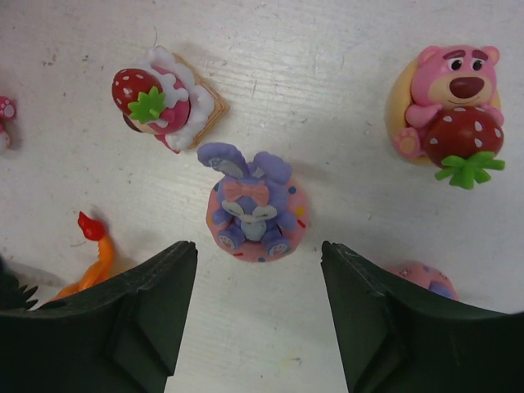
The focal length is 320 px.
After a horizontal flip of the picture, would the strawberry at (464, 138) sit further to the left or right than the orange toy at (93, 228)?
Left.

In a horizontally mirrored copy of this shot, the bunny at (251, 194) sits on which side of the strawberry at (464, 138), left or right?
Right.

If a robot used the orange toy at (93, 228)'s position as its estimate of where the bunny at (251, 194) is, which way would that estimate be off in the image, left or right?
Left.

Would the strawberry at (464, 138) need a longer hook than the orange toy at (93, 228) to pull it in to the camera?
No.

